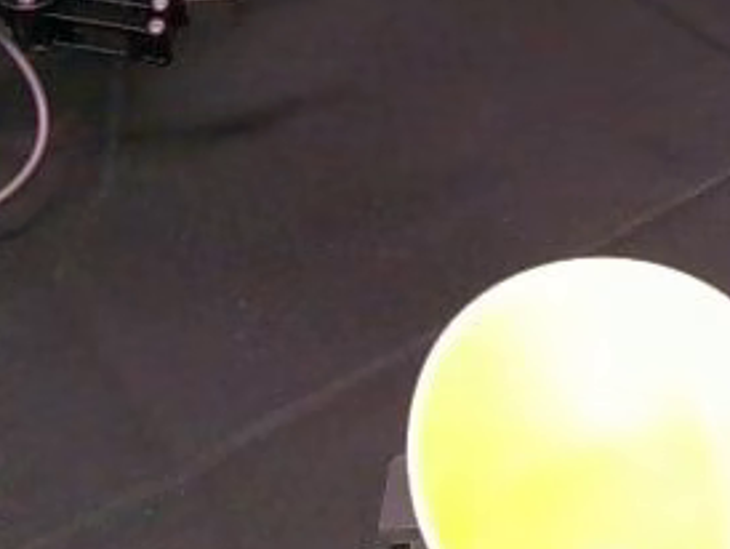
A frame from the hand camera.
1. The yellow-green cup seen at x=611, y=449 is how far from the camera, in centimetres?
About 17.8 centimetres from the camera.
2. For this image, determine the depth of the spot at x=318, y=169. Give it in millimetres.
About 437 millimetres from the camera.
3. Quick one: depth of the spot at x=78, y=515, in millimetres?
About 339 millimetres from the camera.
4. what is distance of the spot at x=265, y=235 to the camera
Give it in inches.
Its depth is about 16.3 inches.
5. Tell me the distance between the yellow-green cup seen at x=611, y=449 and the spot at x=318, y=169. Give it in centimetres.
It's about 27.5 centimetres.
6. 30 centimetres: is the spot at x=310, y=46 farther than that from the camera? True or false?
true
